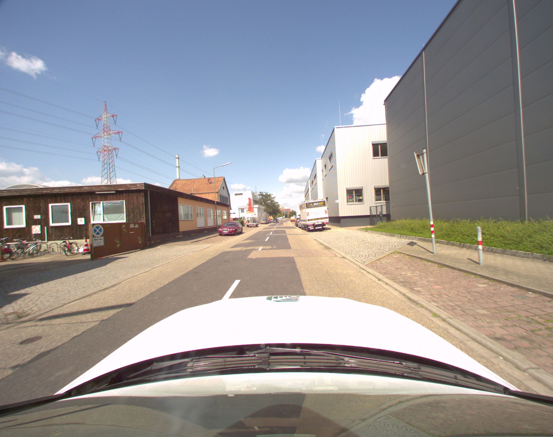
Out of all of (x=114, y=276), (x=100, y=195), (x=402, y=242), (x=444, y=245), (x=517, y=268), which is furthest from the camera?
(x=100, y=195)

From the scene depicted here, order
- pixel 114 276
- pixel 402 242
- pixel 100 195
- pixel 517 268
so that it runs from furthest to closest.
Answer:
pixel 100 195, pixel 402 242, pixel 114 276, pixel 517 268

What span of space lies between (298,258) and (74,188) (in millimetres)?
15095

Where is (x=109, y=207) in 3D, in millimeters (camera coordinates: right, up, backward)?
(-10939, 584, -13213)

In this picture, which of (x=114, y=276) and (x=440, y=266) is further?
(x=114, y=276)

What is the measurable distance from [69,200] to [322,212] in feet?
64.5

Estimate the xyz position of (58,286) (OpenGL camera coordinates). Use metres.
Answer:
(-6.01, -1.86, -5.60)

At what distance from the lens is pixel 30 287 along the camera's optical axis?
567 cm

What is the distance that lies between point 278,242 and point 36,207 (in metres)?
15.7

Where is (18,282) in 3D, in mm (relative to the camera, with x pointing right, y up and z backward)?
(-7812, -1919, -6174)

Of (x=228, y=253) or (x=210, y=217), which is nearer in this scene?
(x=228, y=253)

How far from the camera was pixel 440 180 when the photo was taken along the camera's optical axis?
1145 centimetres

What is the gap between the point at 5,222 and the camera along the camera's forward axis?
13253 mm

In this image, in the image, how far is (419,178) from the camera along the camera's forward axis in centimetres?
1338

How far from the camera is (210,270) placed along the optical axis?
6.41 meters

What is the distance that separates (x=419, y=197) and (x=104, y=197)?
797 inches

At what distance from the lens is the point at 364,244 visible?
1015 centimetres

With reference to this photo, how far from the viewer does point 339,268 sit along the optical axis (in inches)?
245

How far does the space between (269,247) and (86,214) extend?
12257 mm

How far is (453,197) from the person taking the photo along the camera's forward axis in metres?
10.6

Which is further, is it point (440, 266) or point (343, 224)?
point (343, 224)

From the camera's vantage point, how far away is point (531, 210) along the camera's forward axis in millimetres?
7117

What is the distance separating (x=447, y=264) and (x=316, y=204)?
1613 cm
